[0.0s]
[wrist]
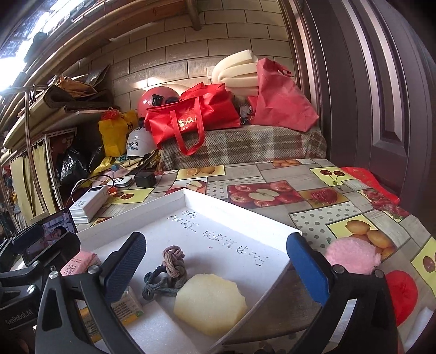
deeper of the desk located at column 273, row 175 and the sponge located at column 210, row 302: the desk
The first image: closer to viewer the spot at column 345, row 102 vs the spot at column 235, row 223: the spot at column 235, row 223
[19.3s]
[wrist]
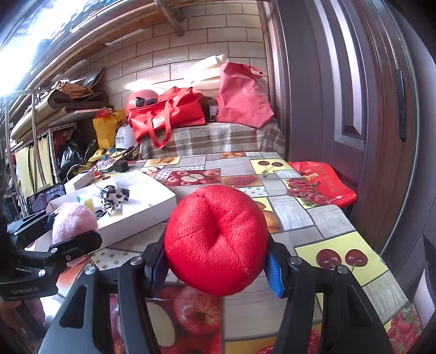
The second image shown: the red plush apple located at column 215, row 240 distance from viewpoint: 3.3 inches
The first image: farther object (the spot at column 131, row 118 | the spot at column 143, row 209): the spot at column 131, row 118
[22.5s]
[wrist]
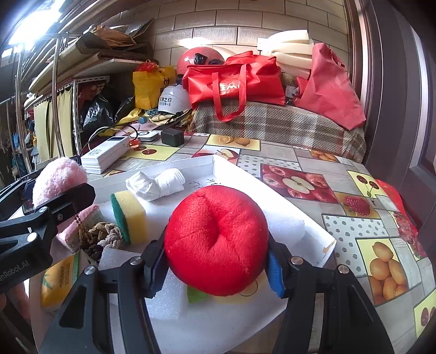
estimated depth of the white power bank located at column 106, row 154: 12.7 inches
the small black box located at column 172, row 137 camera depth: 17.6 inches
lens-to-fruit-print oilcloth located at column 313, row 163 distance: 15.6 inches
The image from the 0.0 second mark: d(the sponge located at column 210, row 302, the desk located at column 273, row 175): 16.0 inches
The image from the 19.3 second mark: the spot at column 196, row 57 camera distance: 35.3 inches
